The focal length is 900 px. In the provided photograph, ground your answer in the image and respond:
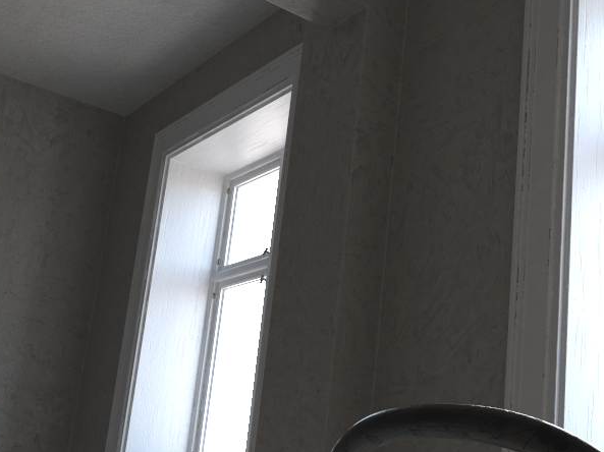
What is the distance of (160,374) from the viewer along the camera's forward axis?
518 cm

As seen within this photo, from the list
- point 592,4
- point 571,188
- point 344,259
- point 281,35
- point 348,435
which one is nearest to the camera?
point 348,435

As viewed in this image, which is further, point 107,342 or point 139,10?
point 107,342

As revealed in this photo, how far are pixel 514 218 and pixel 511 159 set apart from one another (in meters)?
0.24

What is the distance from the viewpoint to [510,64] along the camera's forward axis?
10.2 ft

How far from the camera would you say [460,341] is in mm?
2958

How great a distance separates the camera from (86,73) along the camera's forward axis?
5.79 meters

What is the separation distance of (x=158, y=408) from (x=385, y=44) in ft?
8.44

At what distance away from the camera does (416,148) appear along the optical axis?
345 centimetres

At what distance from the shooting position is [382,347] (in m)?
3.31

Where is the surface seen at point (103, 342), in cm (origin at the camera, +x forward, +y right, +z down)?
(567, -122, 72)

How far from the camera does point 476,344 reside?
2893 millimetres

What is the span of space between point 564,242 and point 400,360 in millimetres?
809

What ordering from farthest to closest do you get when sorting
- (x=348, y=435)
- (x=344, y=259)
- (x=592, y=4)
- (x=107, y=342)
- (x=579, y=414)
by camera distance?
(x=107, y=342) > (x=344, y=259) > (x=592, y=4) > (x=579, y=414) > (x=348, y=435)

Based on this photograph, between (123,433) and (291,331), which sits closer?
(291,331)

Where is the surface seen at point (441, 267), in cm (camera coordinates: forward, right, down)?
(314, 49, 14)

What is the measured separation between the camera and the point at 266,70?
464 cm

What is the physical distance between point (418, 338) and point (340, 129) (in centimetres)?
91

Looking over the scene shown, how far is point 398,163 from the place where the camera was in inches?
139

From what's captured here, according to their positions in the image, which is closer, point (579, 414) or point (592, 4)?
point (579, 414)

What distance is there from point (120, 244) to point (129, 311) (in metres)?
0.63

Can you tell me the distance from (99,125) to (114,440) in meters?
2.22

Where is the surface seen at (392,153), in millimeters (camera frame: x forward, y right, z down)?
(3561, 358, -286)
